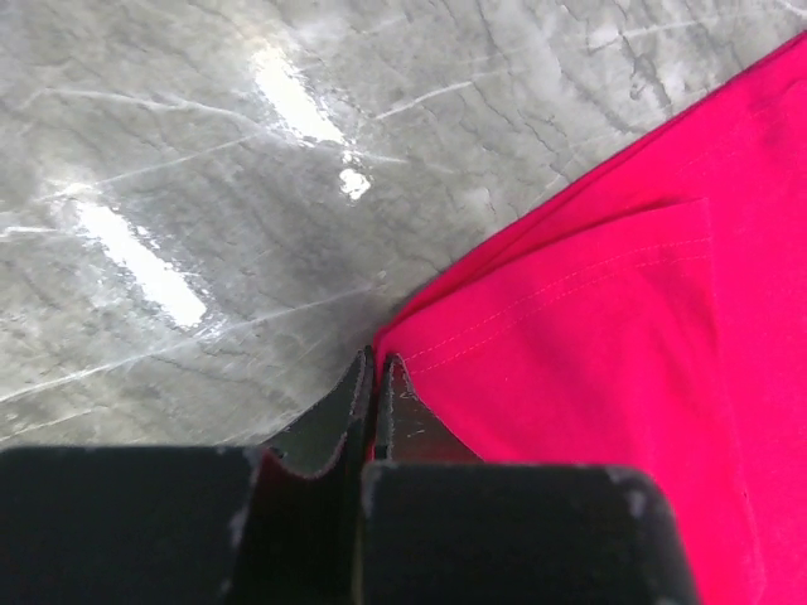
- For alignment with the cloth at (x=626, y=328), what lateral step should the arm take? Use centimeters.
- Right: 8.5 centimeters
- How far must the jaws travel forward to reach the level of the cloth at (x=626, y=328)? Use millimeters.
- 25 millimeters
